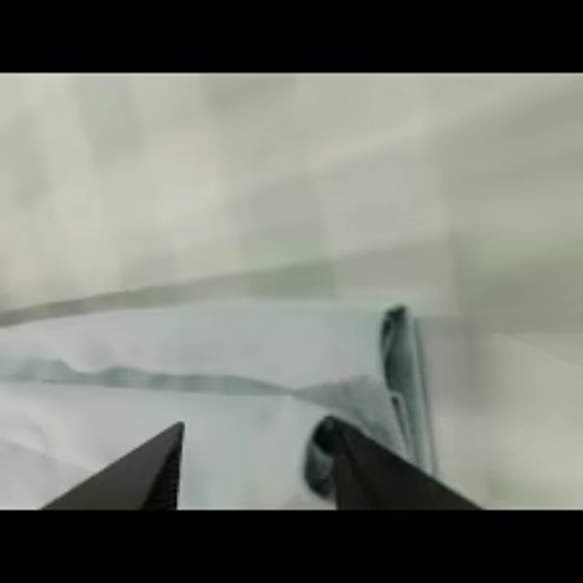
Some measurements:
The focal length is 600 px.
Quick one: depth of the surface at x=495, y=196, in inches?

about 5.9 inches

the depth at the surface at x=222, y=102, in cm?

about 20.5 centimetres

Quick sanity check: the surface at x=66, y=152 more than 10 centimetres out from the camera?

yep

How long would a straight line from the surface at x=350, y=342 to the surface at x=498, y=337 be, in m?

about 0.046 metres

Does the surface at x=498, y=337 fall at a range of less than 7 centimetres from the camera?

nope

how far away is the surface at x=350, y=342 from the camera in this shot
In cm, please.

about 18.8 centimetres

